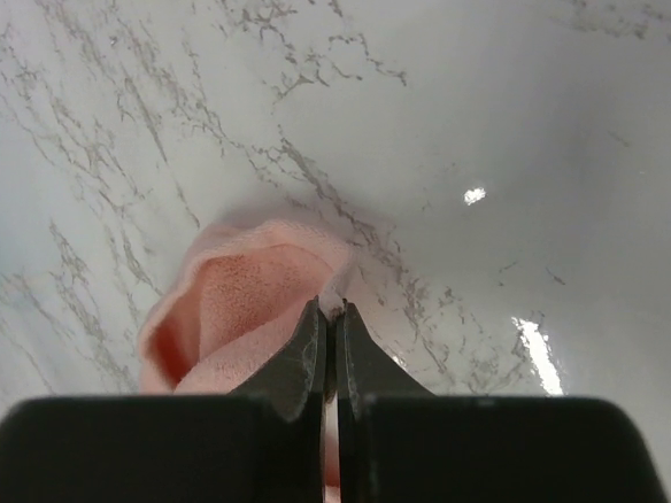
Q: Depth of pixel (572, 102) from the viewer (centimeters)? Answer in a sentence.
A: Along the camera's viewing axis, pixel (572, 102) is 11.6 cm out.
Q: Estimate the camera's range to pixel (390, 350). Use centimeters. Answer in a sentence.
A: From where the picture was taken, pixel (390, 350) is about 17.9 cm away.
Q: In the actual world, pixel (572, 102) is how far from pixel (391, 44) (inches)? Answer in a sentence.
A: Measured in 3D, the distance from pixel (572, 102) to pixel (391, 44) is 2.2 in.
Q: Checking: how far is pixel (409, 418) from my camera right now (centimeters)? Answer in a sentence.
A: From the viewpoint of this photo, pixel (409, 418) is 3.3 cm away.
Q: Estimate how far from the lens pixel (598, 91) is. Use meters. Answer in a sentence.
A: In this image, the depth of pixel (598, 91) is roughly 0.112 m.
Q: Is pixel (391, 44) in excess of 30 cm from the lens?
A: No
